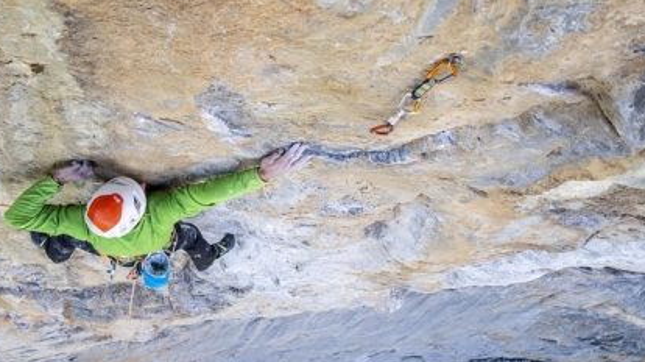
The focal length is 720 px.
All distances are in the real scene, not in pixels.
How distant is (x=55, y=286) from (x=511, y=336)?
3.35m

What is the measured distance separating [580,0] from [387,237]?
2.10m

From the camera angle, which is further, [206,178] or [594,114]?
[206,178]

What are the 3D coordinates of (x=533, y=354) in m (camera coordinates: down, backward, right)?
(1.44, -5.89, 1.76)

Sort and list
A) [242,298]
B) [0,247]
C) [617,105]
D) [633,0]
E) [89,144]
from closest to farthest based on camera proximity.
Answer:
[633,0]
[617,105]
[89,144]
[0,247]
[242,298]

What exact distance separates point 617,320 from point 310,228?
97.0 inches

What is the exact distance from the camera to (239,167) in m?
3.29

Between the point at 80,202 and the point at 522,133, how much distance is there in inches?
84.0

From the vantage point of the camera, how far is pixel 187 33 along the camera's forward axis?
92.0 inches

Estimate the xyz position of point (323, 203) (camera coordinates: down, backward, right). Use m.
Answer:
(0.12, -3.67, 0.00)

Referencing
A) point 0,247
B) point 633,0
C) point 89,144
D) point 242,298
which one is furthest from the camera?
point 242,298

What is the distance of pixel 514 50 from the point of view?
7.80 feet

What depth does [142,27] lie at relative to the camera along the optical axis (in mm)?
2318

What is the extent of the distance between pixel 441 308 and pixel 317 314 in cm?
93

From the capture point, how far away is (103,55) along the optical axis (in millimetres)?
2476

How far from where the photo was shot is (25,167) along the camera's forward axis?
3.22 metres

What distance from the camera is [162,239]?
11.9ft

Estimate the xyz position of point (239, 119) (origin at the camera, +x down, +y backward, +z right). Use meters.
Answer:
(-0.24, -2.90, -0.33)

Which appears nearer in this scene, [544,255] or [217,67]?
[217,67]

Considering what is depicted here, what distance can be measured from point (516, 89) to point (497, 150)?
18.4 inches

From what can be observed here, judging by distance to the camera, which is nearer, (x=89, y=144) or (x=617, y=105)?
(x=617, y=105)

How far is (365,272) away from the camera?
14.7 ft

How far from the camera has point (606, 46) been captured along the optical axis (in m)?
2.32
